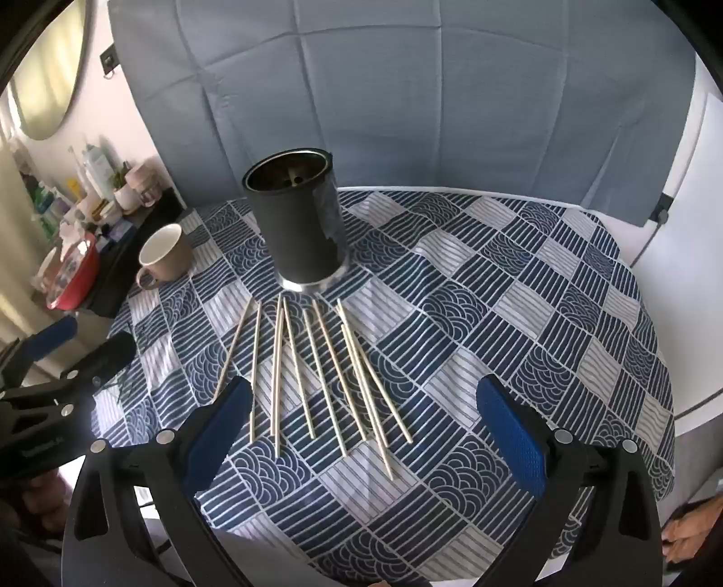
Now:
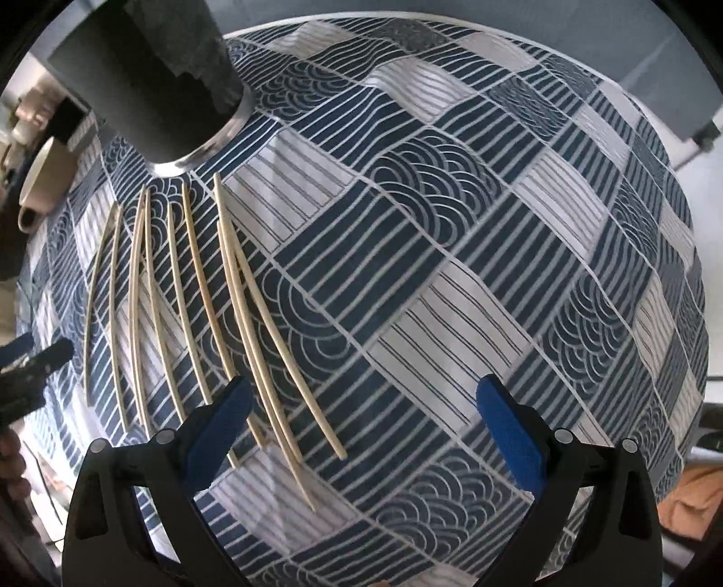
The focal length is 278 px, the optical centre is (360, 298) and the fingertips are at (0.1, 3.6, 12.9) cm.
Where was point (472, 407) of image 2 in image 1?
[476, 413]
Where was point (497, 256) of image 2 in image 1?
[484, 343]
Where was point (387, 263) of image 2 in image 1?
[431, 349]
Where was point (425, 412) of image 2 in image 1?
[452, 417]
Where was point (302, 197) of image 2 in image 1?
[387, 317]
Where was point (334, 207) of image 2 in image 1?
[404, 322]
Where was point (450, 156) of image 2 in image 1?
[460, 295]
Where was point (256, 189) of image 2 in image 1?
[362, 310]
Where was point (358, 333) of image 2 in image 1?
[418, 380]
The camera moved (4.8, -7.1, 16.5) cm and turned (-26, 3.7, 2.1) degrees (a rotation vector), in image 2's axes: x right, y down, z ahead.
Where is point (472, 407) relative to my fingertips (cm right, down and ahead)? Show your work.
In image 1: (476, 413)
Lens distortion: too large to triangulate
Depth ≈ 14.5 cm
Right of the camera ≈ 6.6 cm
Down from the camera ≈ 6.4 cm
Offset = (right, down, depth) − fingertips = (6.6, 6.4, 14.5) − (0.1, 3.6, 12.9) = (6.5, 2.8, 1.6) cm
Between the fingers? no
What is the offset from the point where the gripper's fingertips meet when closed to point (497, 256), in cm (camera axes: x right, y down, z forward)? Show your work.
In image 1: (484, 343)
Lens distortion: too large to triangulate
Depth ≈ 15.8 cm
Right of the camera ≈ 8.6 cm
Down from the camera ≈ -2.6 cm
Offset = (right, down, depth) − fingertips = (8.6, -2.6, 15.8) − (0.1, 3.6, 12.9) = (8.5, -6.2, 2.9) cm
Between the fingers? no
